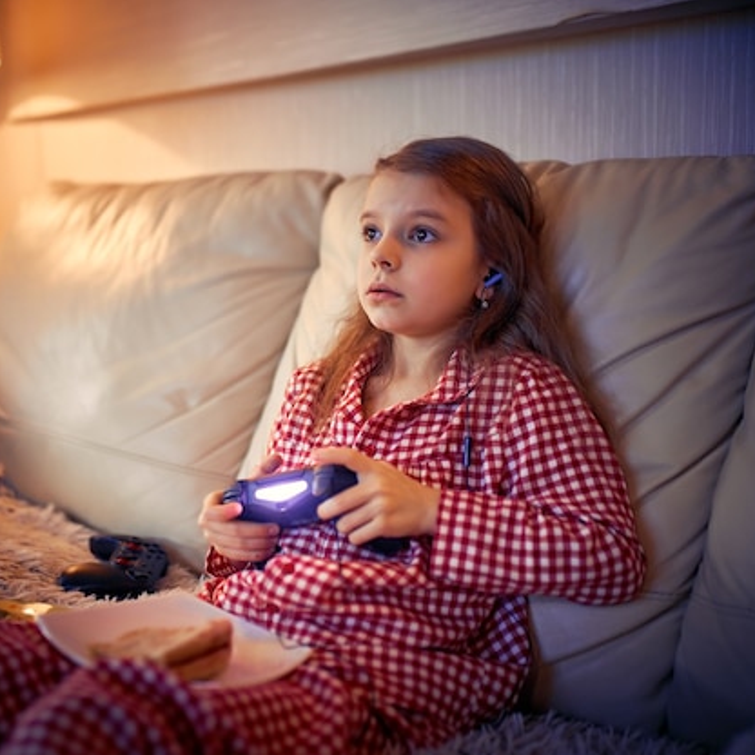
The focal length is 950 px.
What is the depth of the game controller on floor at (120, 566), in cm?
135.6
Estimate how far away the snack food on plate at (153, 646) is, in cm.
88.7
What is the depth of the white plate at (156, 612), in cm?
96.1
